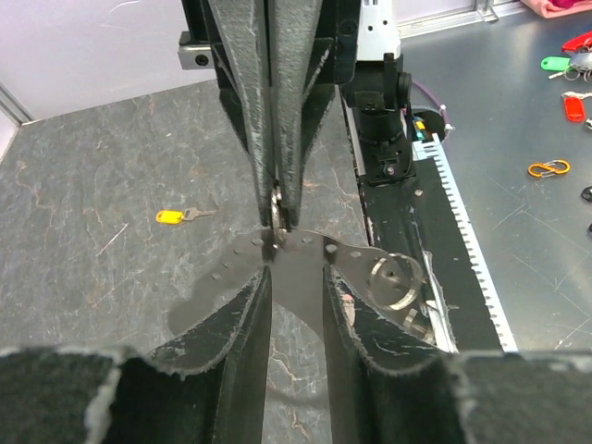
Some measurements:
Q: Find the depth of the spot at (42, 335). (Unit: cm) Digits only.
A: 55.4
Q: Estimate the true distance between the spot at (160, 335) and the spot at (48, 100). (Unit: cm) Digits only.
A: 68.7
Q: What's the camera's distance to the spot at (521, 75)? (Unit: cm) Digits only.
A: 64.4
